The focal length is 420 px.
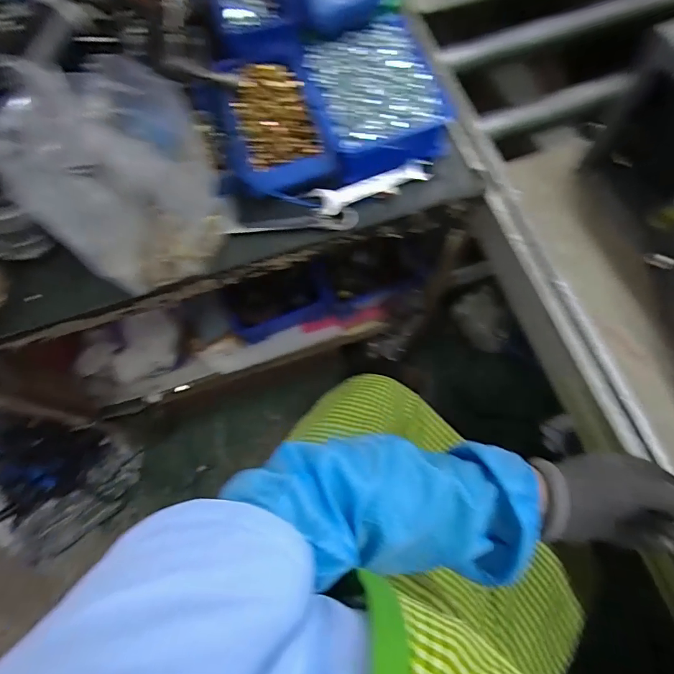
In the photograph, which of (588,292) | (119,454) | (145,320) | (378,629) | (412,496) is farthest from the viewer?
(119,454)

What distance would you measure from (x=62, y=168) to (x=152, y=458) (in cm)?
99.0

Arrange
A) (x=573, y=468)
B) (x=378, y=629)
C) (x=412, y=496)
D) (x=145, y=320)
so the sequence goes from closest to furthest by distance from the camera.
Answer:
1. (x=378, y=629)
2. (x=412, y=496)
3. (x=573, y=468)
4. (x=145, y=320)

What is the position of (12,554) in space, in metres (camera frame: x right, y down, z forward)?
(-0.877, 0.587, 1.131)

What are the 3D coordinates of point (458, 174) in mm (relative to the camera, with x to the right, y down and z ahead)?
(159, -213, 547)

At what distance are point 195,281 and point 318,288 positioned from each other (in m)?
0.392

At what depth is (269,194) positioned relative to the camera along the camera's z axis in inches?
20.98

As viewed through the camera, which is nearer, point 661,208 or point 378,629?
point 378,629

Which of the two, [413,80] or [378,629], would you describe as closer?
[378,629]

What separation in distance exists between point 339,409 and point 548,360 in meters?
0.292

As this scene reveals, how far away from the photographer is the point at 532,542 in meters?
0.321

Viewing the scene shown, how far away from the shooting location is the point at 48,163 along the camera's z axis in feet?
1.311

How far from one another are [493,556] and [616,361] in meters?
0.272

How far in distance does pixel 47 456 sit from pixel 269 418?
619mm

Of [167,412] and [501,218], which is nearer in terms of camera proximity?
[501,218]

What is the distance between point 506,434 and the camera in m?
1.191

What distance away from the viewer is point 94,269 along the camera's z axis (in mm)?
448

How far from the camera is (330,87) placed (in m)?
0.527

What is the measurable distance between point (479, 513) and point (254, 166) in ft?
1.484

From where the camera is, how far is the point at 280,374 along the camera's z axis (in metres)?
1.220

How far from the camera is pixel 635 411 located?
17.78 inches

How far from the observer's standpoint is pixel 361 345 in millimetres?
1268

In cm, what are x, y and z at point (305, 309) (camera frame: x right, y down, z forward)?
(-6.8, -5.9, 89.0)
